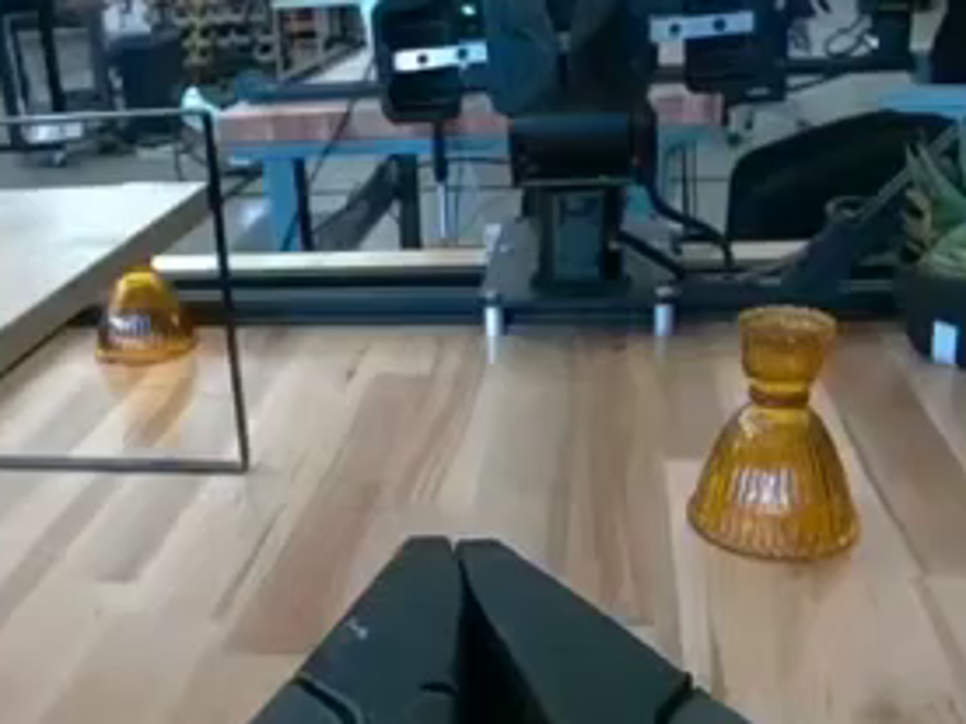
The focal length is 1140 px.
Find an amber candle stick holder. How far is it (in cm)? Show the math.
Location: (771, 508)
Edge pixels: (773, 309), (773, 557)
Size in the image = 557 - 309 = 248 px
True size ~ 10.1 cm
Distance from the camera = focal length * true size / size in the image = 1140 * 10.1 / 248 = 46.4 cm
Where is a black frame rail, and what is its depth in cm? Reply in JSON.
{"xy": [103, 463], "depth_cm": 60.2}
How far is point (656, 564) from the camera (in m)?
0.459
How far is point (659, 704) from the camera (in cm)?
7.2
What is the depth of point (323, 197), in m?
2.100
